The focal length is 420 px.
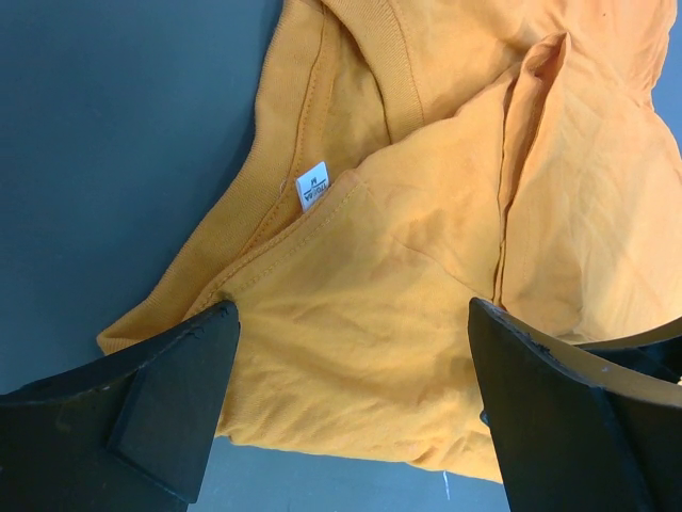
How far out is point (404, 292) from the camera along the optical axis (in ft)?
0.606

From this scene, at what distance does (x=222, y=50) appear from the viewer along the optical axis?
0.134 m

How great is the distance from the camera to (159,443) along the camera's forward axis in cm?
9.1

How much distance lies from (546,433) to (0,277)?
143 mm

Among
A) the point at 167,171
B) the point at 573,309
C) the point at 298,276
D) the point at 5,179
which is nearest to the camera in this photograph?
the point at 5,179

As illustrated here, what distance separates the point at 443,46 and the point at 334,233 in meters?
0.099

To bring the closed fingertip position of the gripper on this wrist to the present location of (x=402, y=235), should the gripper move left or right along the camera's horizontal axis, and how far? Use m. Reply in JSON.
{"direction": "right", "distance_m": 0.023}

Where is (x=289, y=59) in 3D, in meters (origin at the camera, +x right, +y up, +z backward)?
(-0.020, 0.068, -0.142)

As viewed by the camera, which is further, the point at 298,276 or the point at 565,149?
the point at 565,149

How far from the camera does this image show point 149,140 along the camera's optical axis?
127 millimetres

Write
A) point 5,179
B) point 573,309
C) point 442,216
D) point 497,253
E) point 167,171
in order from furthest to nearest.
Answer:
point 573,309 → point 497,253 → point 442,216 → point 167,171 → point 5,179

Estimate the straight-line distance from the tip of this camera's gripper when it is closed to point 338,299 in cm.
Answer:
1.8

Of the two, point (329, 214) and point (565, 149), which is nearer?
point (329, 214)

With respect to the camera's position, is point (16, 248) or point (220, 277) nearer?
point (16, 248)

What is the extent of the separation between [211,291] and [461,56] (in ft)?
0.499

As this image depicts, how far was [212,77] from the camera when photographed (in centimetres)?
13.4

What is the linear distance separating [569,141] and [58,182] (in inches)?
10.59

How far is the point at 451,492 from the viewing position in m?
0.257

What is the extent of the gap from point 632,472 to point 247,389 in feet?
0.401

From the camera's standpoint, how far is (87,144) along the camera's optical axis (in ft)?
0.389

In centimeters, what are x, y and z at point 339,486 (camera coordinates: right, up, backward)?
(-0.3, -11.2, -20.1)

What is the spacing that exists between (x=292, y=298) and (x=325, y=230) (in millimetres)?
28

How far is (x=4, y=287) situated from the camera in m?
0.113

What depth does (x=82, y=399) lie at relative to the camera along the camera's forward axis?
2.60 inches

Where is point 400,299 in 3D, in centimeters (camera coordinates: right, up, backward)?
(2.4, -1.9, -18.4)

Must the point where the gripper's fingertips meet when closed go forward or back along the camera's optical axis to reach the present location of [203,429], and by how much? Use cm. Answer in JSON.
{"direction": "back", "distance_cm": 3.2}

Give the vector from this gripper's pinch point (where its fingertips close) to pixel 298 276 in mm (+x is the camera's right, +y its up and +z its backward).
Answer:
(-18, 12, -5)
